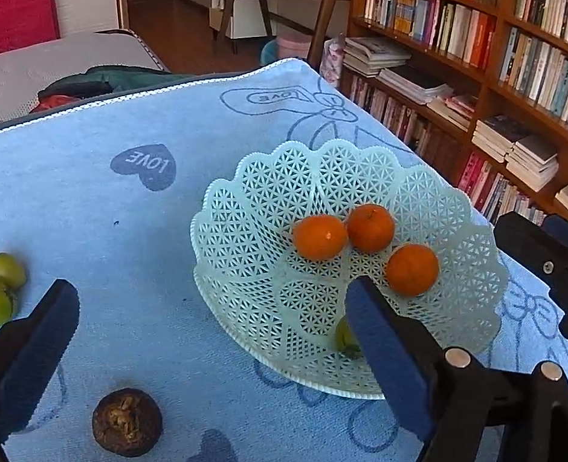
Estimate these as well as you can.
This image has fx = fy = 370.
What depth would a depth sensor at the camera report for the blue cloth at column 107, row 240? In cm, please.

27.2 cm.

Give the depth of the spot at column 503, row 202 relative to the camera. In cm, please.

129.1 cm.

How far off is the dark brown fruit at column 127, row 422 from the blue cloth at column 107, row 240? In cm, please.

15.5 cm.

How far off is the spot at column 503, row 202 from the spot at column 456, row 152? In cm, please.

28.8 cm.

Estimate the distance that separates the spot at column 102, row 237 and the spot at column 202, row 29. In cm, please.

344.7 cm.

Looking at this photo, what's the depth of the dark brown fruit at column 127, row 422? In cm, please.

16.6 cm.

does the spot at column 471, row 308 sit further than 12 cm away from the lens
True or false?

True.

